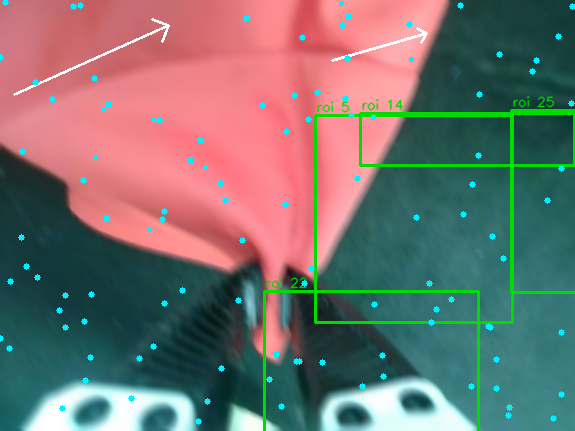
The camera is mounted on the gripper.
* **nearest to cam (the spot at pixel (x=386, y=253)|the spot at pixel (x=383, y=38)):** the spot at pixel (x=383, y=38)
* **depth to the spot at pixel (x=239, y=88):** 152 millimeters
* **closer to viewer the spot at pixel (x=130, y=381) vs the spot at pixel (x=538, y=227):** the spot at pixel (x=130, y=381)
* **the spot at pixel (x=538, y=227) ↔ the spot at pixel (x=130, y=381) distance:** 176 millimeters
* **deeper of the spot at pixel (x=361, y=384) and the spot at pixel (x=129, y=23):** the spot at pixel (x=129, y=23)
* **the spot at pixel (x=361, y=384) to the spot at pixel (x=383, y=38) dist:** 117 millimeters
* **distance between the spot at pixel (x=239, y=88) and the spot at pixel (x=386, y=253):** 98 millimeters
